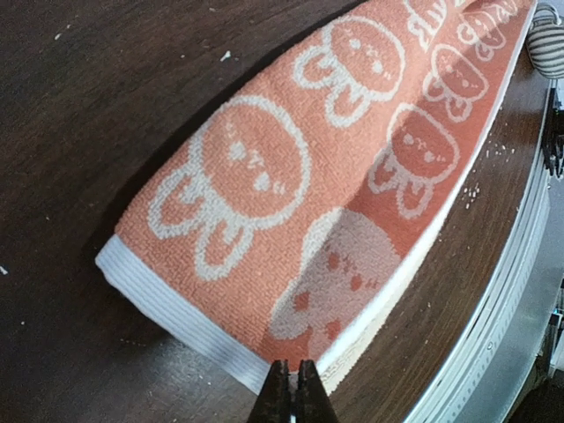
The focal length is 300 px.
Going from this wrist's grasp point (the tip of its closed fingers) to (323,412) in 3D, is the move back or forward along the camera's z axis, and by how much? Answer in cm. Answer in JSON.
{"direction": "back", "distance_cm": 3.1}

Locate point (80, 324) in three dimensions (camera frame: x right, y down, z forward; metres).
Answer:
(-0.080, 0.040, 0.090)

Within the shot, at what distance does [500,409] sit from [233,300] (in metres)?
0.644

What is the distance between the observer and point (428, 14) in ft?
0.454

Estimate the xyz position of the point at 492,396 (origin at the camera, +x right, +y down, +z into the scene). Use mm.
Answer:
(328, 284, 344)

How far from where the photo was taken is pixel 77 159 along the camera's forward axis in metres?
0.085

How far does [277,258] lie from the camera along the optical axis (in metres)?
0.118

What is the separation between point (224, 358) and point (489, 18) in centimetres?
30.9

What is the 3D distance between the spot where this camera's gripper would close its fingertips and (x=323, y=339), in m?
0.026

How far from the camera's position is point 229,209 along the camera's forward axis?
10.6 cm

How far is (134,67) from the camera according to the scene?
0.296ft

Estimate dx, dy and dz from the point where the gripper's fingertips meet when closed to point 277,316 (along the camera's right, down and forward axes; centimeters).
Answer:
(-0.6, -1.3, 2.4)

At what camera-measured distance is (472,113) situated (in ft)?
0.494

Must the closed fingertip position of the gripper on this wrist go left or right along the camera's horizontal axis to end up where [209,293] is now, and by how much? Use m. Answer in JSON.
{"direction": "left", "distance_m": 0.031}

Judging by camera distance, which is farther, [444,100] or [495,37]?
[495,37]

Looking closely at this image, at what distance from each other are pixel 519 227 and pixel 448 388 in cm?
20.6

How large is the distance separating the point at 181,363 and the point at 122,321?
32 millimetres

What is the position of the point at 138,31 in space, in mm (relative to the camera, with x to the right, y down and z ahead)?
(-58, -73, 88)

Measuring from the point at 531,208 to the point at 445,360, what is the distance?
0.830 ft

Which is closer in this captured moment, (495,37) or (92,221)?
(92,221)

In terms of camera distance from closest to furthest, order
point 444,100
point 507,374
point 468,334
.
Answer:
point 444,100
point 468,334
point 507,374

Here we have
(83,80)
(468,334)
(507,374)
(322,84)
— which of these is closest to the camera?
(83,80)

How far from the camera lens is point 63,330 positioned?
3.39 inches

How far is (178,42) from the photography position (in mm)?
97

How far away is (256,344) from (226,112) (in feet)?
0.299

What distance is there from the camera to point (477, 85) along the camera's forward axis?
15.7 centimetres

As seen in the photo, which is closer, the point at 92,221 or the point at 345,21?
the point at 92,221
